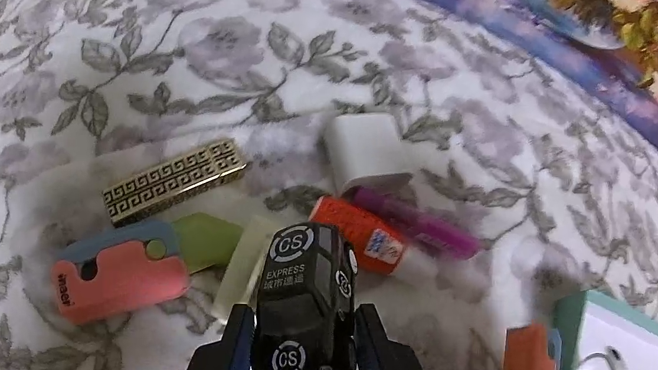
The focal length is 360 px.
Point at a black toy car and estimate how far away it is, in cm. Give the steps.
Position in the image: (305, 319)
Opposite edges: (255, 313), (354, 313)
Apparent size = 354 - 255 = 99 px
Real size ~ 3.1 cm
Depth = focal length * real size / apparent size = 360 * 3.1 / 99 = 11.3 cm
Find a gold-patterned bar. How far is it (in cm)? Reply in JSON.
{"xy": [176, 183], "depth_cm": 18.5}
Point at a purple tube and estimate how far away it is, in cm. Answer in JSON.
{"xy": [415, 225], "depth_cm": 19.6}
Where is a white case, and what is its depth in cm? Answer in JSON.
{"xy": [367, 154], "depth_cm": 19.6}
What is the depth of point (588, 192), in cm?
25.0
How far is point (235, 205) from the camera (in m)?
0.201
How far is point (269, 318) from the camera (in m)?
0.107
